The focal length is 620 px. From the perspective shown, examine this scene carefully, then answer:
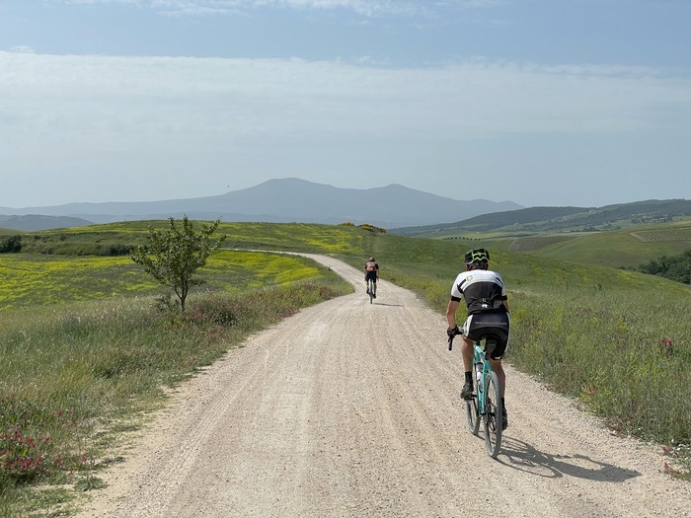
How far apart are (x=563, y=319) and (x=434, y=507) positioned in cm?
1233

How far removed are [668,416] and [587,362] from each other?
3324mm

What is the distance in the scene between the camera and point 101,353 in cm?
1280

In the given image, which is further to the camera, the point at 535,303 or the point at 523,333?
the point at 535,303

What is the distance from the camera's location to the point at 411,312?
79.7 feet

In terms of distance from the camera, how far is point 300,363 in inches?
537

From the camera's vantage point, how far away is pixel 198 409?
9789mm

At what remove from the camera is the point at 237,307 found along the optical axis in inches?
854

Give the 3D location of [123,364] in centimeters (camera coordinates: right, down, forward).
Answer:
(-458, 218, 1282)

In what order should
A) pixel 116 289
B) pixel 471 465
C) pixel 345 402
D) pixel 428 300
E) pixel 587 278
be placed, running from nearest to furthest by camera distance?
pixel 471 465
pixel 345 402
pixel 428 300
pixel 116 289
pixel 587 278

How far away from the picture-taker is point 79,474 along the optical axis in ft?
22.9

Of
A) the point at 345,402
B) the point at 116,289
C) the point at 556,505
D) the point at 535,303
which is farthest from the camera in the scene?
the point at 116,289

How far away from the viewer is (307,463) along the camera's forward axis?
723 centimetres

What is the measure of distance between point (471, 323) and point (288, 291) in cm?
2252

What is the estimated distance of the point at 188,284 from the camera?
21.0 m

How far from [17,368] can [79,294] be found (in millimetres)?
39424

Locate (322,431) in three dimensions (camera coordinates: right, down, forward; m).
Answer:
(-0.32, 2.37, 8.52)

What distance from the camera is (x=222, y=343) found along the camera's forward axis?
53.9ft

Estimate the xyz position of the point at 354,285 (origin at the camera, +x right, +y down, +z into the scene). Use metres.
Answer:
(0.66, 1.87, 43.59)

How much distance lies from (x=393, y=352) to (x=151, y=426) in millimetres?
7304

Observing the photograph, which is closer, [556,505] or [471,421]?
[556,505]

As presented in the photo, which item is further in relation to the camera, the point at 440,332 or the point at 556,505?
the point at 440,332

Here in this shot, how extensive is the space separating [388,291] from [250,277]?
951 inches
